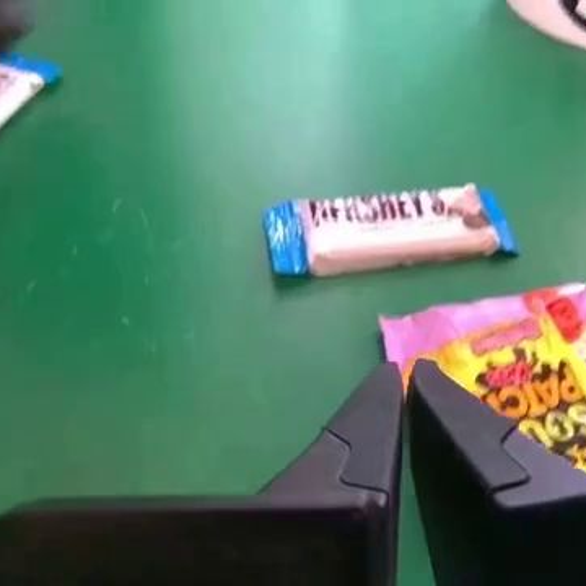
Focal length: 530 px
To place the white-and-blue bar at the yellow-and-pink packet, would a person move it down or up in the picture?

Down.

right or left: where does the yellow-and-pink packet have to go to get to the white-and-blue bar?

Left.

